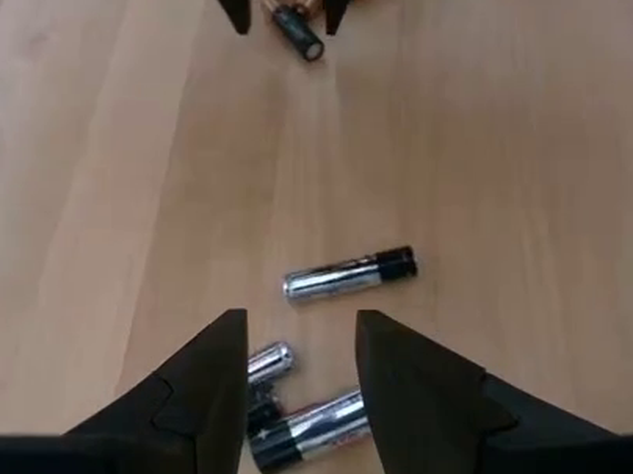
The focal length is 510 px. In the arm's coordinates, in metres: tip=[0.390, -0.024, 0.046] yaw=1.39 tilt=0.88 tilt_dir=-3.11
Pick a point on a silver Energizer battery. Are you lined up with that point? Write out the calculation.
Silver Energizer battery: pixel (383, 266)
Going straight down, the gripper lands at: (342, 390)
Gap right in the image ≈ 0.017 m
Gap up in the image ≈ 0.036 m
Image right, in the arm's axes = (cos(yaw), sin(yaw)) = (cos(1.39), sin(1.39)) = (0.180, 0.984)
Image up, in the arm's axes = (-sin(yaw), cos(yaw)) = (-0.984, 0.180)
Move = gap right × image right + gap up × image up = 0.017 × (0.180, 0.984) + 0.036 × (-0.984, 0.180) = (-0.032, 0.023) m
Target = tip + move = (0.390, -0.024) + (-0.032, 0.023) = (0.358, -0.001) m
Distance to move = √((-0.032)² + 0.023²) = 0.039 m
Lined up (within 0.02 m)? 0.039 ≥ 0.02, so no
